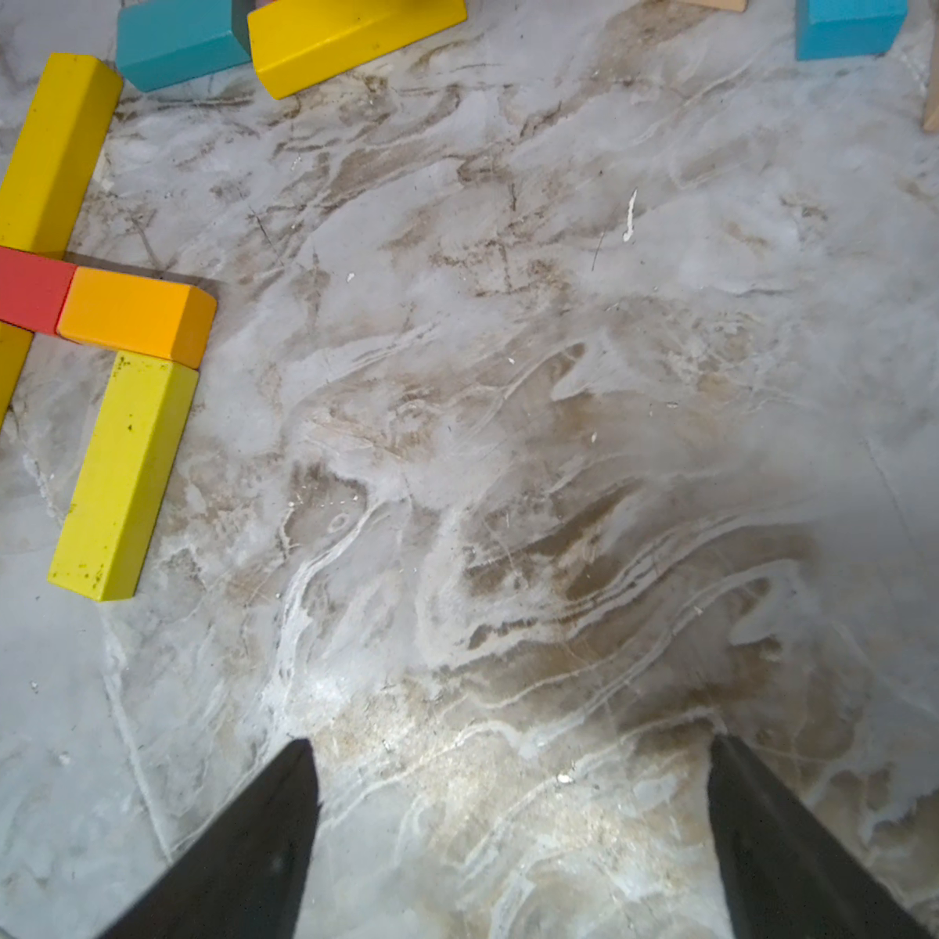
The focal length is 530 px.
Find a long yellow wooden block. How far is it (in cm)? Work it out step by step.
Location: (148, 396)
Edge pixels: (83, 465), (164, 490)
Span in the image = sqrt((164 - 83)^2 + (490 - 465)^2) = 85 px
Actual span ≈ 3.2 cm
Depth = focal length * actual span / span in the image = 530 * 3.2 / 85 = 20.0 cm
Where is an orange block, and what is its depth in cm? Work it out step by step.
Location: (122, 311)
Edge pixels: (67, 298), (209, 331)
Span in the image = sqrt((209 - 67)^2 + (331 - 298)^2) = 146 px
Actual span ≈ 6.3 cm
Depth = focal length * actual span / span in the image = 530 * 6.3 / 146 = 22.9 cm
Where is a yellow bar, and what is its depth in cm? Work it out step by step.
Location: (59, 145)
Edge pixels: (21, 250), (90, 56)
Span in the image = sqrt((90 - 21)^2 + (250 - 56)^2) = 206 px
Actual span ≈ 8.9 cm
Depth = focal length * actual span / span in the image = 530 * 8.9 / 206 = 22.9 cm
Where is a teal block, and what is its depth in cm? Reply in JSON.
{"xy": [185, 41], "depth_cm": 23.0}
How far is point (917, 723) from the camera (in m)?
0.151
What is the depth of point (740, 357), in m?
0.175
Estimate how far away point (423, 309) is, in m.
0.202
